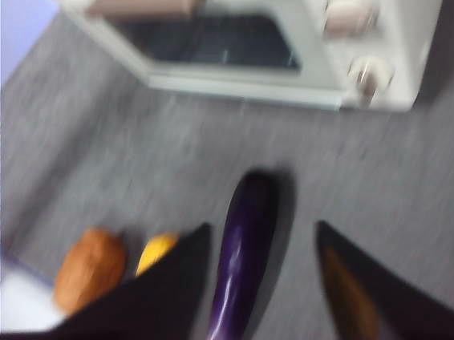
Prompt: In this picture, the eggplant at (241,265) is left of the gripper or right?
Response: left

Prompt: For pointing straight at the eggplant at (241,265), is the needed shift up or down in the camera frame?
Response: down

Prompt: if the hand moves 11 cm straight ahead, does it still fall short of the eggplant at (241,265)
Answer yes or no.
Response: yes

